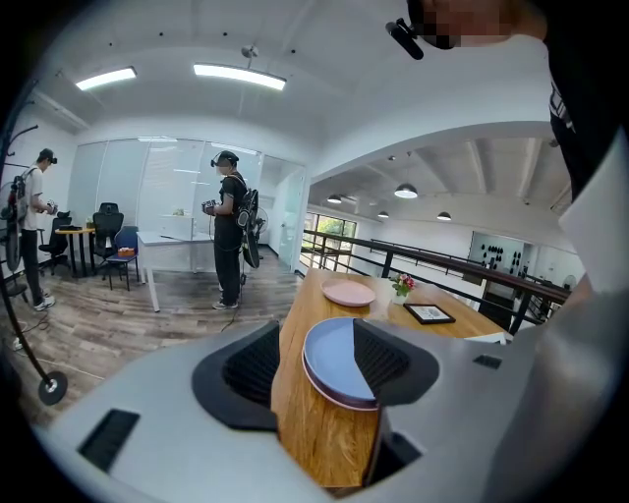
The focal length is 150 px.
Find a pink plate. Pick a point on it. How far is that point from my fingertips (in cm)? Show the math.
Where the fingertips would meet: at (325, 319), depth ≈ 11.0 cm
Pink plate: at (346, 292), depth ≈ 68.6 cm
Forward = object depth - fingertip depth = 68.6 - 11.0 = 57.6 cm
Right of the fingertips ≈ 14.1 cm
Down from the fingertips ≈ 14.5 cm
Distance = √(forward² + right² + down²) = √(57.6² + 14.1² + 14.5²) = 61.0 cm
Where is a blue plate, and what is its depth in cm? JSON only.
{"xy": [328, 348], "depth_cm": 32.1}
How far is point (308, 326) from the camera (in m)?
0.41
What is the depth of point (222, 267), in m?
1.43
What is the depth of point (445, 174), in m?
3.43
